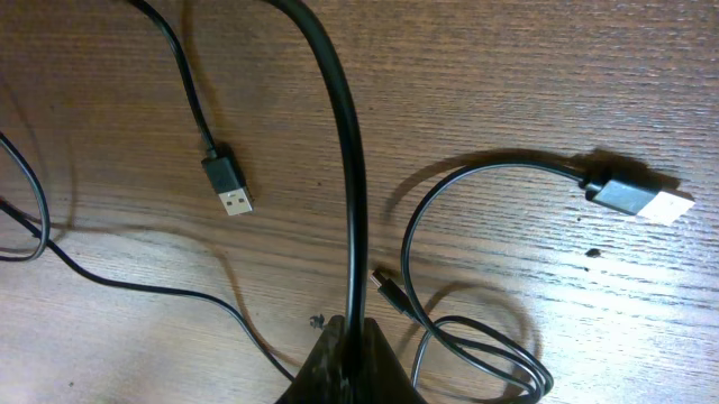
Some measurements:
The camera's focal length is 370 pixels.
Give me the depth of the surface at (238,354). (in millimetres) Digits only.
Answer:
242
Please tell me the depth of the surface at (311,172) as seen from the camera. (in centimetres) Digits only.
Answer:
16
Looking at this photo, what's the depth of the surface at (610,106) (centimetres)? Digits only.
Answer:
12
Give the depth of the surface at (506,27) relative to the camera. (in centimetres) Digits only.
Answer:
12
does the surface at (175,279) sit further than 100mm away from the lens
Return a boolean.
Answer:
true
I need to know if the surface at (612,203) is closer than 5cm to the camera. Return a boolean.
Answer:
false
